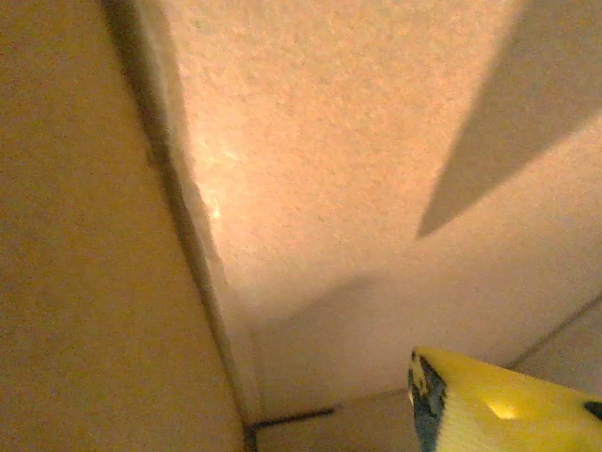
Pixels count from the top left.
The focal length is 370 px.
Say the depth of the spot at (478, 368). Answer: About 0.076 m.
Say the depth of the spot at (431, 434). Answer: About 0.077 m.
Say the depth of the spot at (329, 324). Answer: About 0.132 m.
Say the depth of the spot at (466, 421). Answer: About 0.062 m.
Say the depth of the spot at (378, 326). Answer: About 0.140 m.
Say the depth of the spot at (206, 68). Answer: About 0.064 m.
